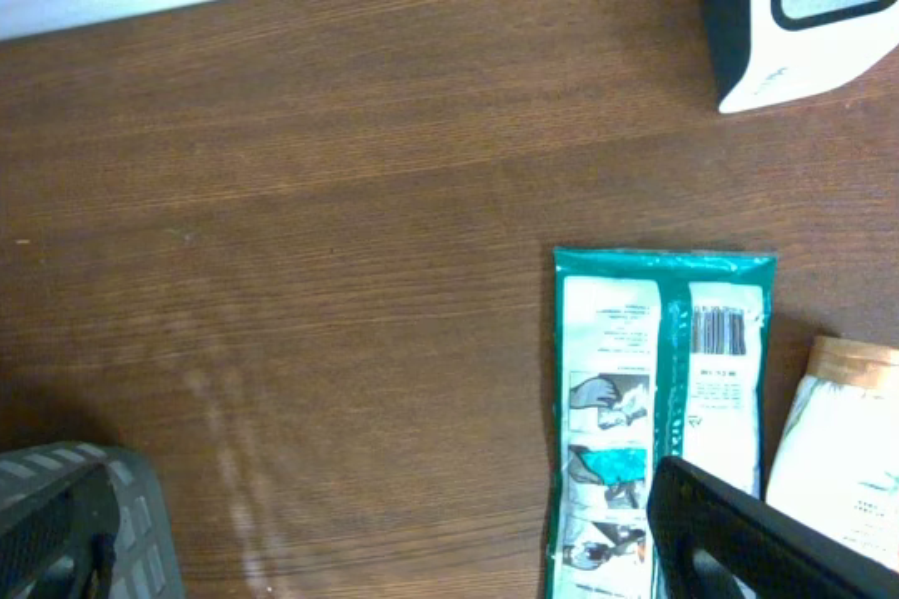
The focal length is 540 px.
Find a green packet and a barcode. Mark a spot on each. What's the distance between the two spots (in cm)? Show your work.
Green packet: at (663, 313), depth ≈ 34.6 cm
Barcode: at (715, 321), depth ≈ 34.5 cm
Offset in the image plane ≈ 3.3 cm
Depth offset = 34.6 - 34.5 = 0.1 cm
Distance = √(offset in the image plane² + depth offset²) = √(3.3² + 0.1²) = 3.3 cm
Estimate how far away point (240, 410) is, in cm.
38.0
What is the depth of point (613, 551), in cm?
34.3
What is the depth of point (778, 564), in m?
0.066
